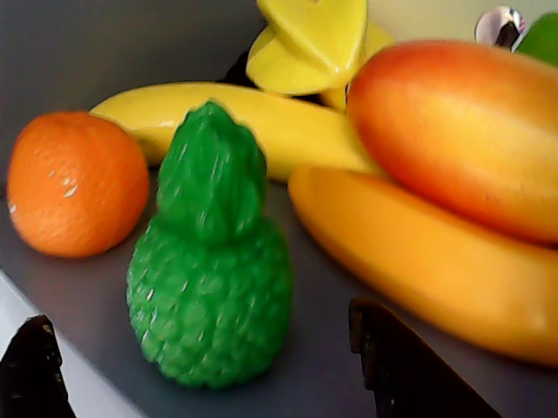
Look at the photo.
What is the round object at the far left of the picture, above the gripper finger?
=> An orange citrus fruit
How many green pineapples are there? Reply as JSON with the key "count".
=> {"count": 1}
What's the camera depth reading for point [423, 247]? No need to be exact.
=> 16 cm
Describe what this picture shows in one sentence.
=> Several toy or artificial fruits, including a green pineapple and an orange, lie on a dark grey surface, with black gripper fingers at the bottom edge.
